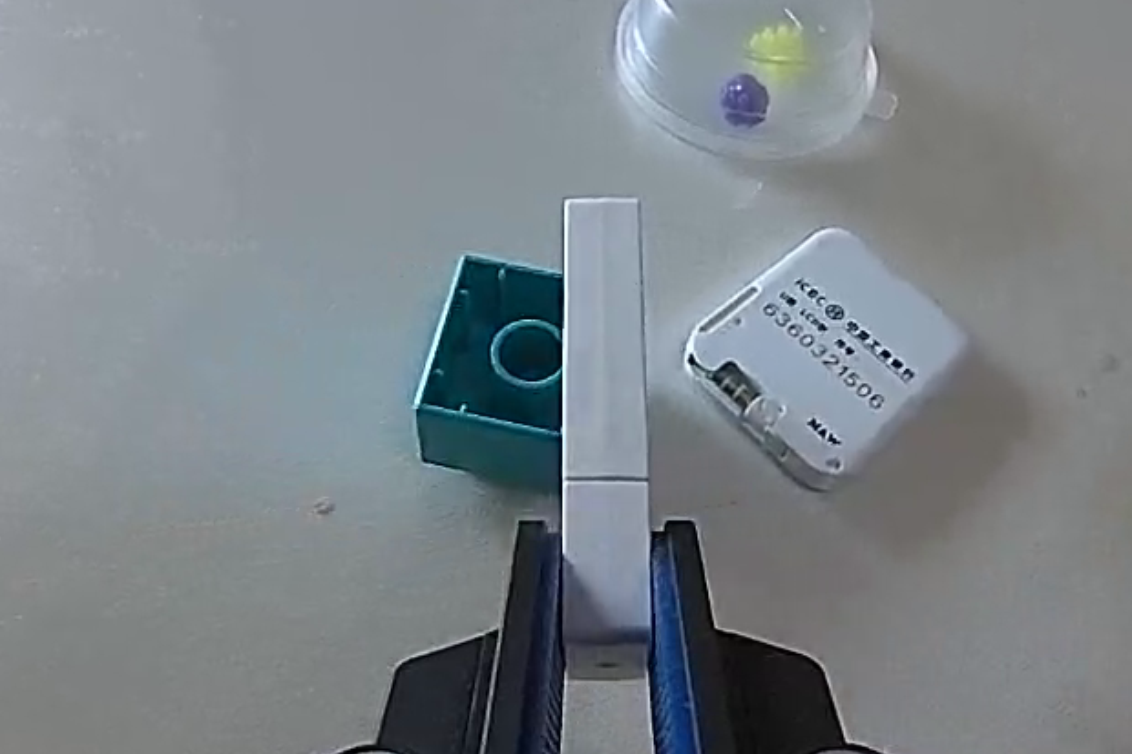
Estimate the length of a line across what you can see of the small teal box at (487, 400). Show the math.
Physical size ≈ 3.7 cm
Edge pixels: (487, 478), (489, 257)
Size in the image = √((489 - 487)² + (478 - 257)²) = 221 px
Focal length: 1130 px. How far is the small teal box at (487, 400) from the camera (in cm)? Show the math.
Depth = focal length · physical size / size in the image = 1130 · 3.7 / 221 = 18.9 cm
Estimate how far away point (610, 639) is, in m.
0.111
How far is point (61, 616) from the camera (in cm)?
17.0
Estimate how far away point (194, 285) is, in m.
0.210
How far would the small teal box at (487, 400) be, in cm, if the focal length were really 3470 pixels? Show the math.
Depth = focal length · physical size / size in the image = 3470 · 3.7 / 221 = 58.1 cm
